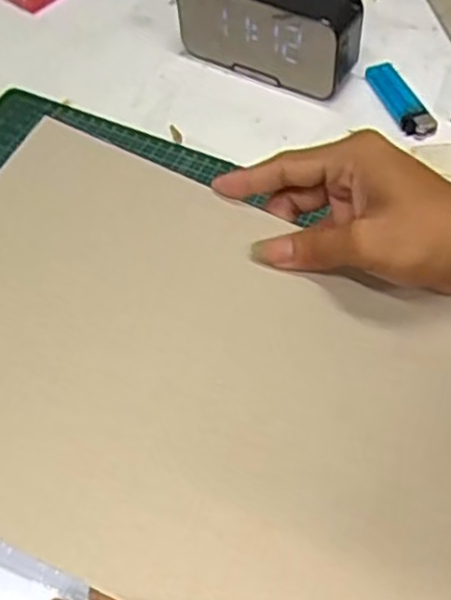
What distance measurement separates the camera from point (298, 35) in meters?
0.537

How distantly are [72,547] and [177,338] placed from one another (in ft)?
0.359

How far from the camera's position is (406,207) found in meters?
0.335

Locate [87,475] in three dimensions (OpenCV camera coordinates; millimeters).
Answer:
(-62, 80, 328)

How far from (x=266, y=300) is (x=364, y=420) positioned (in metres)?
0.079

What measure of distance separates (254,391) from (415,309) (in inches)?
3.78

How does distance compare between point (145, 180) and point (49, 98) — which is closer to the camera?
point (145, 180)

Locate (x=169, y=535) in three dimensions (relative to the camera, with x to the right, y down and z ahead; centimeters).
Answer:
(-2.5, 10.4, 31.6)

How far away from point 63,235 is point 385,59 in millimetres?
341

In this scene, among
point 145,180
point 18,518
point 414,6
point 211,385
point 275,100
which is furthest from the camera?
point 414,6

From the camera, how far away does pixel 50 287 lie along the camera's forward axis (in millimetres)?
375

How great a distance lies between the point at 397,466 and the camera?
1.108 feet

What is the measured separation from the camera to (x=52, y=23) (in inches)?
25.42

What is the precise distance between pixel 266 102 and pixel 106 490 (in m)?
0.359

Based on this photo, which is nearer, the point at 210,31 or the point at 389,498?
the point at 389,498

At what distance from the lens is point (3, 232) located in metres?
0.391

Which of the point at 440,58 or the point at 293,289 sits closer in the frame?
the point at 293,289

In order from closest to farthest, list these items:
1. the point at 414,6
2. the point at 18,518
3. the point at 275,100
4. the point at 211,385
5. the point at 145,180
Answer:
the point at 18,518 → the point at 211,385 → the point at 145,180 → the point at 275,100 → the point at 414,6

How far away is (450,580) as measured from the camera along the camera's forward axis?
0.308 metres

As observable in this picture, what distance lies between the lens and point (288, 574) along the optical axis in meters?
0.309

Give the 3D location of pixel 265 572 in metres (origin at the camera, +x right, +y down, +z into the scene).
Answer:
(0.017, 0.119, 0.309)

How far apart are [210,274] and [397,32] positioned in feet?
1.186

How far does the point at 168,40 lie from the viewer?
622mm
